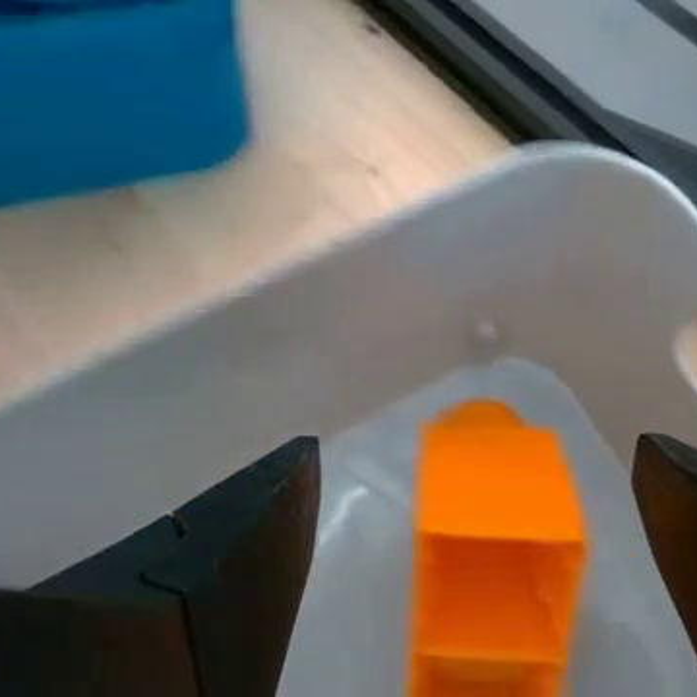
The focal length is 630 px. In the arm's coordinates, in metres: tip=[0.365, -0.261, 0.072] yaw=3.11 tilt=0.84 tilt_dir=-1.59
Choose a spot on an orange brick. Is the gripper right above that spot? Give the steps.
Orange brick: pixel (500, 514)
Going straight down, the gripper lands at: (471, 478)
Error right in the picture ≈ 0.005 m
Error up in the picture ≈ -0.007 m
Picture right, in the arm's axes = (cos(yaw), sin(yaw)) = (cos(3.11), sin(3.11)) = (-1.000, 0.032)
Picture up, in the arm's axes = (-sin(yaw), cos(yaw)) = (-0.032, -1.000)
Move = error right * picture right + error up * picture up = 0.005 * (-1.000, 0.032) + (-0.007) * (-0.032, -1.000) = (-0.005, 0.007) m
Target = tip + move = (0.365, -0.261) + (-0.005, 0.007) = (0.360, -0.254) m
Length of the move = sqrt((-0.005)^2 + 0.007^2) = 0.009 m
Lined up (within 0.02 m)? 0.009 < 0.02, so yes
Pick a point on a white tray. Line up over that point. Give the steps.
White tray: pixel (570, 213)
Going straight down, the gripper lands at: (471, 478)
Error right in the picture ≈ 0.020 m
Error up in the picture ≈ 0.050 m
Picture right, in the arm's axes = (cos(yaw), sin(yaw)) = (cos(3.11), sin(3.11)) = (-1.000, 0.032)
Picture up, in the arm's axes = (-sin(yaw), cos(yaw)) = (-0.032, -1.000)
Move = error right * picture right + error up * picture up = 0.020 * (-1.000, 0.032) + 0.050 * (-0.032, -1.000) = (-0.022, -0.049) m
Target = tip + move = (0.365, -0.261) + (-0.022, -0.049) = (0.343, -0.310) m
Length of the move = sqrt((-0.022)^2 + (-0.049)^2) = 0.054 m
Lined up to begin with (within 0.02 m)? 0.054 >= 0.02, so no
